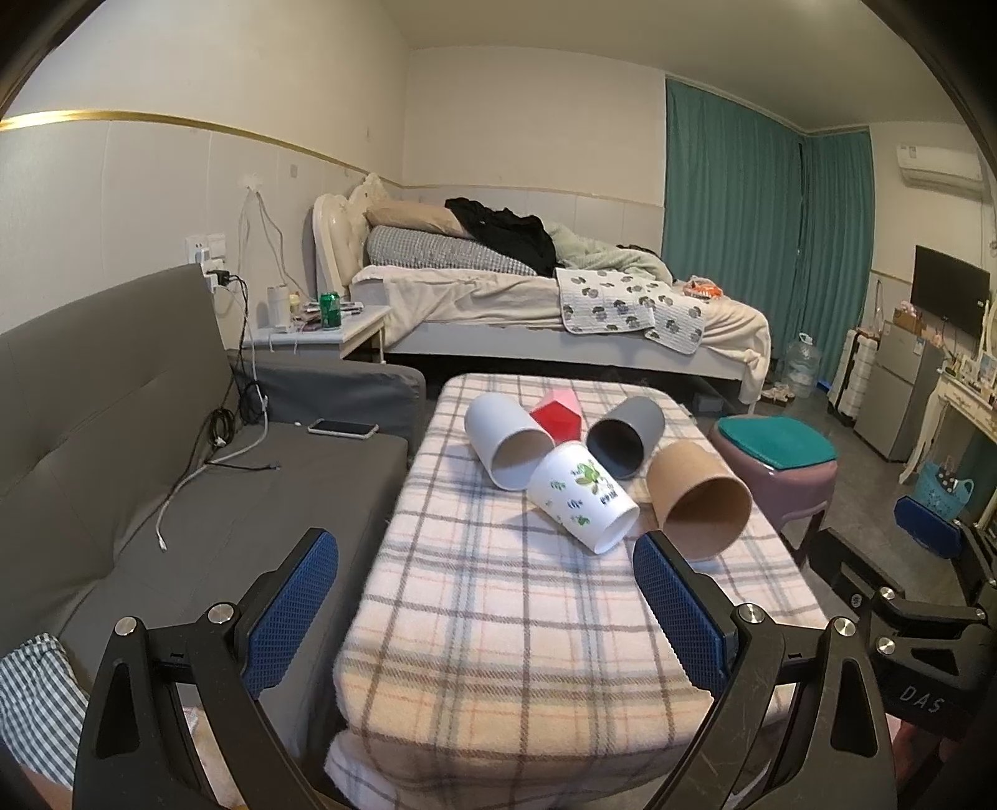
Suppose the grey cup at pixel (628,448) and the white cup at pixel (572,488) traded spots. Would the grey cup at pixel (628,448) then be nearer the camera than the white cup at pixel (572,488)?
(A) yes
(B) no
(A) yes

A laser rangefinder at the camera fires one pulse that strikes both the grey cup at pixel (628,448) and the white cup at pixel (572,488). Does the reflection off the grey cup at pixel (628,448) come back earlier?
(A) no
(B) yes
(A) no

